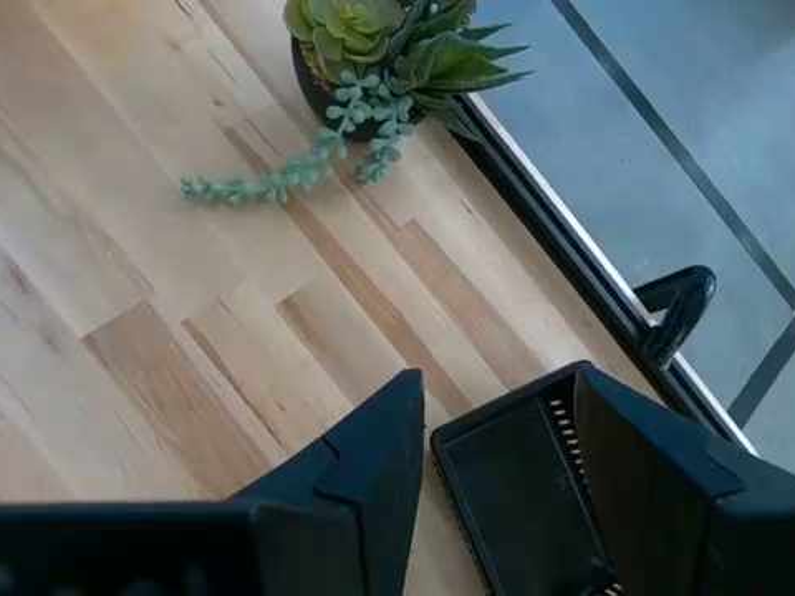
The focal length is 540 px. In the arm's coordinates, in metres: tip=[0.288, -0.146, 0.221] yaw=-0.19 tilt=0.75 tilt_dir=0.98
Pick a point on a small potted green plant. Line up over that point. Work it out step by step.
Small potted green plant: at (388, 57)
Going straight down, the gripper lands at: (337, 447)
Error right in the picture ≈ 0.003 m
Error up in the picture ≈ 0.221 m
Picture right, in the arm's axes = (cos(yaw), sin(yaw)) = (cos(-0.19), sin(-0.19)) = (0.982, -0.189)
Picture up, in the arm's axes = (-sin(yaw), cos(yaw)) = (0.189, 0.982)
Move = error right × picture right + error up × picture up = 0.003 × (0.982, -0.189) + 0.221 × (0.189, 0.982) = (0.045, 0.216) m
New position = tip + move = (0.288, -0.146) + (0.045, 0.216) = (0.333, 0.070) m
Length of the move = √(0.045² + 0.216²) = 0.221 m
Already lined up (within 0.02 m)? 0.221 ≥ 0.02, so no
